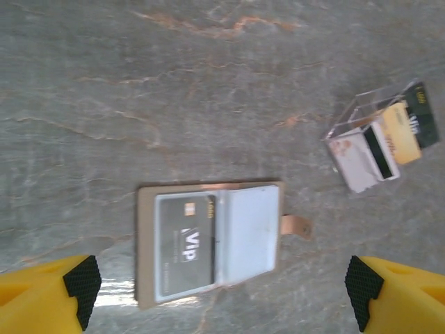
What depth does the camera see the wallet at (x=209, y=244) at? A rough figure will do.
25 centimetres.
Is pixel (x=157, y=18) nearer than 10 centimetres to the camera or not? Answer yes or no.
No.
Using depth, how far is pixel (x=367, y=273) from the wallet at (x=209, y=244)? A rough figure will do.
19 centimetres.
